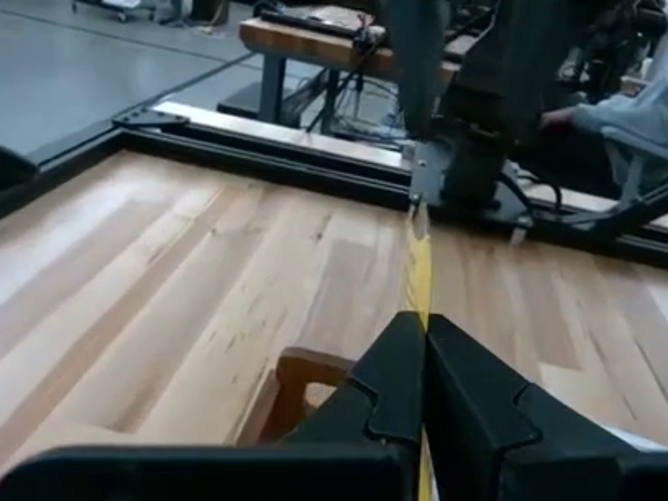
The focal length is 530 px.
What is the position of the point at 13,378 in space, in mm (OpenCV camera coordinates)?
(-164, 66, 288)

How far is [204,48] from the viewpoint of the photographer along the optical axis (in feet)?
16.100

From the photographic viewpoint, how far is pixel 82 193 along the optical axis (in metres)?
0.478

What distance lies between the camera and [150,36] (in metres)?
4.951

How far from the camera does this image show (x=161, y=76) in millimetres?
4016

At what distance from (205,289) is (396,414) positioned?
32.9cm

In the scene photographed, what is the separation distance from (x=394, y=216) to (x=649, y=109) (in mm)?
1330

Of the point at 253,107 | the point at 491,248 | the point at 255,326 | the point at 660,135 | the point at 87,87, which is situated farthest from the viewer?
the point at 87,87

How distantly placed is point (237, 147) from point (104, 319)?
1.010 ft

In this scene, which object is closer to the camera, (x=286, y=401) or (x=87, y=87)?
(x=286, y=401)

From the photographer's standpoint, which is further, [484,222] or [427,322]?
[484,222]

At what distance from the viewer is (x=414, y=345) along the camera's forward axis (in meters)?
0.088

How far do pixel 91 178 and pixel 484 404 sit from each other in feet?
1.666

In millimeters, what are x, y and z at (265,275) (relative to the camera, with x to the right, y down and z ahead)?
(-51, 19, 408)

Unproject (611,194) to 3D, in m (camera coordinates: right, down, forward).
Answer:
(0.913, -0.184, 1.670)

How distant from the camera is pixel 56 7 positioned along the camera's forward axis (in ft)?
15.280

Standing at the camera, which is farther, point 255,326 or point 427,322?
point 255,326

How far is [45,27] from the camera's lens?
454.9 cm

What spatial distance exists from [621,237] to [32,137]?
288.3 cm

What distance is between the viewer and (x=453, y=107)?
490 mm

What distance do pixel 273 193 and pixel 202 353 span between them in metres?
0.248

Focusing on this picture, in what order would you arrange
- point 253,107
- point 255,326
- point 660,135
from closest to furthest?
point 255,326 < point 660,135 < point 253,107

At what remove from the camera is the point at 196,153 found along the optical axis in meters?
0.567
